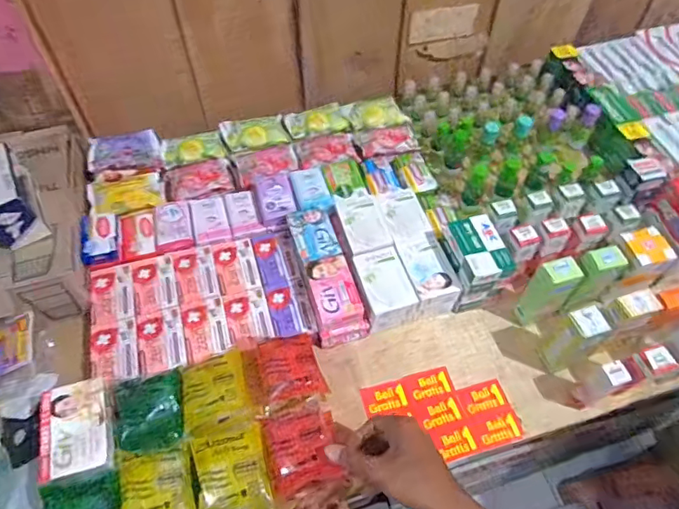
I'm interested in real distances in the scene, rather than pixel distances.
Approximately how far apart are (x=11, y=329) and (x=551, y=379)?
689 mm

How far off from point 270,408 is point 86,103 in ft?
1.970

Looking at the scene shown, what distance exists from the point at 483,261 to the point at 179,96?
23.64 inches

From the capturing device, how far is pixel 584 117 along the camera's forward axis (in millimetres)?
821

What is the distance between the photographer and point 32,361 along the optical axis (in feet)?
2.046

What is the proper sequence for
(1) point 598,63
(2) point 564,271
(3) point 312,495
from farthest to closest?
(1) point 598,63 → (2) point 564,271 → (3) point 312,495

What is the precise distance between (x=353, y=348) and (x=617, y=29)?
86.8 centimetres

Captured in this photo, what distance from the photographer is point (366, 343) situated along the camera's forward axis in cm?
67.4

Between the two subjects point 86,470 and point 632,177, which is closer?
point 86,470

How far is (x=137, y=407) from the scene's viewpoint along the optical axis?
55.9cm

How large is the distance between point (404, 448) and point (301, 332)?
21.6 centimetres

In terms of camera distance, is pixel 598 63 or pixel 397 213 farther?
pixel 598 63

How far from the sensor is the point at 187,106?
35.51 inches

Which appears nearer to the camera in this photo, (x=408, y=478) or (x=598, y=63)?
(x=408, y=478)

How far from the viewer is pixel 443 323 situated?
690 millimetres

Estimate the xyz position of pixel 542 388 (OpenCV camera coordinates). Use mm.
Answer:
(259, 172, 642)

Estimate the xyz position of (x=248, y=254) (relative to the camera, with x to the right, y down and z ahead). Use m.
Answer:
(-0.130, 0.001, 0.718)

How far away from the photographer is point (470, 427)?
2.023 ft

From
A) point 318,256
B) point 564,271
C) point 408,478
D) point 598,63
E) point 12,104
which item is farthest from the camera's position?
point 598,63

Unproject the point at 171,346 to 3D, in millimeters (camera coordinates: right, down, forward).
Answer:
(-213, 117, 636)

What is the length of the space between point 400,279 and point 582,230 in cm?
26.1

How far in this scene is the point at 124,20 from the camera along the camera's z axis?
0.771m

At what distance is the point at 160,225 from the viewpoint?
0.725 m
